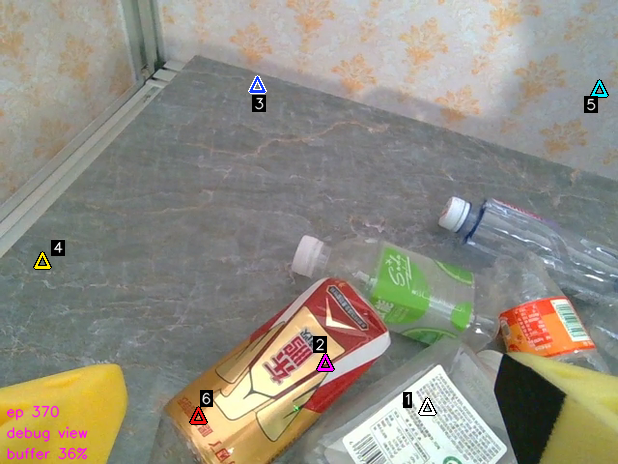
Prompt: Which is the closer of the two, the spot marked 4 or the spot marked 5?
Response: The spot marked 4.

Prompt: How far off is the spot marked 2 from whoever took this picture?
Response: About 9.0 in.

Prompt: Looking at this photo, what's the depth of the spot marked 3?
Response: About 20.1 in.

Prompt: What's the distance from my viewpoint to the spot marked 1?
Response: About 9.2 in.

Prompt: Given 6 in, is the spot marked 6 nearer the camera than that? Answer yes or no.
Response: No.

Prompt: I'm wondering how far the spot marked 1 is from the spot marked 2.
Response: About 2.8 in.

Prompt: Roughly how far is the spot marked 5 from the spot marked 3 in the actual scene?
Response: About 16.4 in.

